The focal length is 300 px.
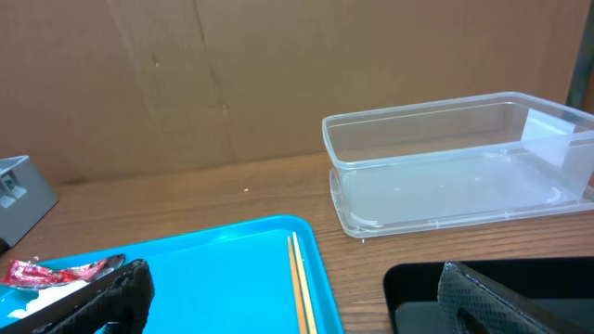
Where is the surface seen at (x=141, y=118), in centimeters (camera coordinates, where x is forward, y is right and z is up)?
(60.6, -30.9, 9.6)

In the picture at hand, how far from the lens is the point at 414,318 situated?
26.9cm

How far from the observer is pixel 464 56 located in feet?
1.789

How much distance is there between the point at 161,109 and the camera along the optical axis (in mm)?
597

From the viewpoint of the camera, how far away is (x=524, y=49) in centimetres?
53.9

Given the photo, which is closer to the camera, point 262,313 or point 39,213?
point 262,313

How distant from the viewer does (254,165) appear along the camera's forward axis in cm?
62.5

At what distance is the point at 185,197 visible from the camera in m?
0.545

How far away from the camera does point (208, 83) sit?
1.875ft

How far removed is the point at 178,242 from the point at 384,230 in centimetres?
27.3

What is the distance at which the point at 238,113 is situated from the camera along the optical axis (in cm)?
59.9

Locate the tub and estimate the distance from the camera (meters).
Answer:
[455,162], 0.335 meters

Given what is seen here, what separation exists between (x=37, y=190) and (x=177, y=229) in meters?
0.331

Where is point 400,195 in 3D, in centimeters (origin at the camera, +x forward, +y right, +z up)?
(35.6, 12.6, -3.5)

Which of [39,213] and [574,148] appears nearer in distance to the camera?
[574,148]

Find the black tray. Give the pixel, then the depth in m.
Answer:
(418,288), 0.278 m

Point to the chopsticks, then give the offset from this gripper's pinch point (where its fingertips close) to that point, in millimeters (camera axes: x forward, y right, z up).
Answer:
(297, 269), offset (248, 4, -83)

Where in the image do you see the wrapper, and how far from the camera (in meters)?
[50,274], 0.369 meters

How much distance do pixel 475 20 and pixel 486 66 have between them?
0.087 metres

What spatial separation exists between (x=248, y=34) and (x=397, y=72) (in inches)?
11.10

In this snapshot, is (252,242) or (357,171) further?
(252,242)
